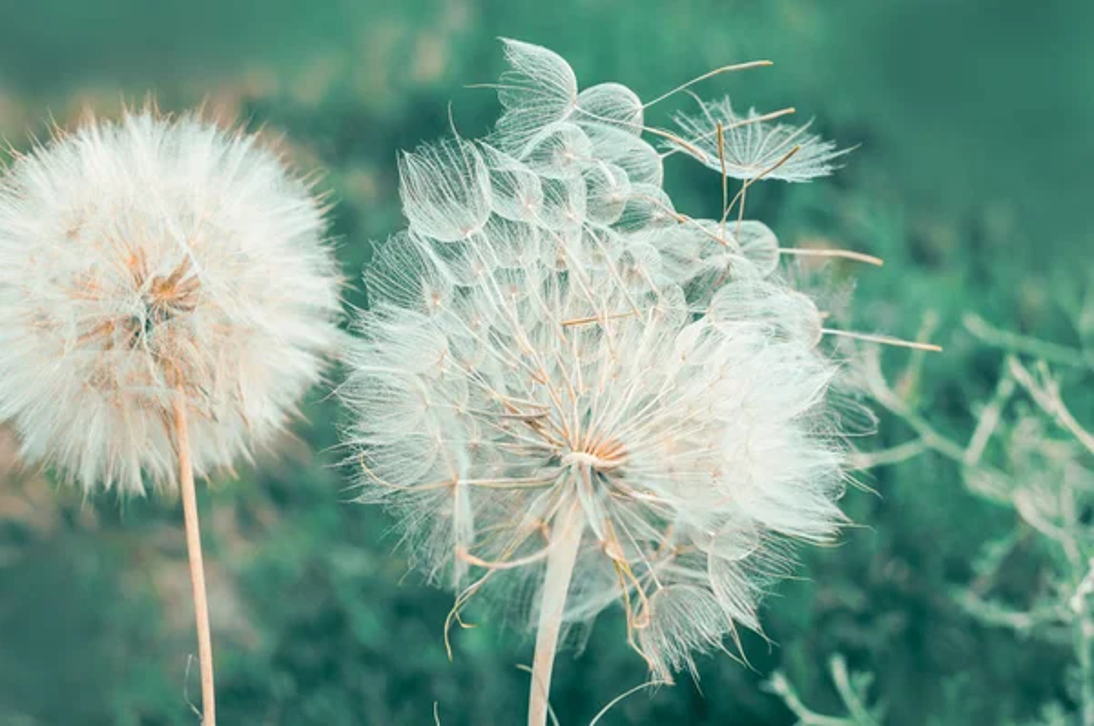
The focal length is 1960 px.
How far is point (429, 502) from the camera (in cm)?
30.2
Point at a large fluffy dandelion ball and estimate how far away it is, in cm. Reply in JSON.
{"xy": [589, 382], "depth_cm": 30.7}
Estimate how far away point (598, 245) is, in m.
0.309
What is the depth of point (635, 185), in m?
0.310
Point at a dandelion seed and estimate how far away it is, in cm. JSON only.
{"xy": [755, 145], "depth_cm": 32.0}
